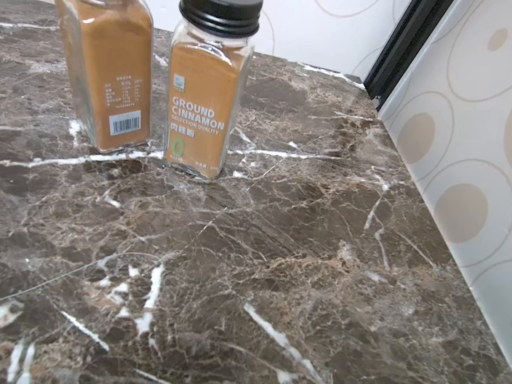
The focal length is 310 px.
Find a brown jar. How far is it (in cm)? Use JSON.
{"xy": [220, 3], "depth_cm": 14.5}
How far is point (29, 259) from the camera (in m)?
0.17
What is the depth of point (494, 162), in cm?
28.5
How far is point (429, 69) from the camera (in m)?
0.37
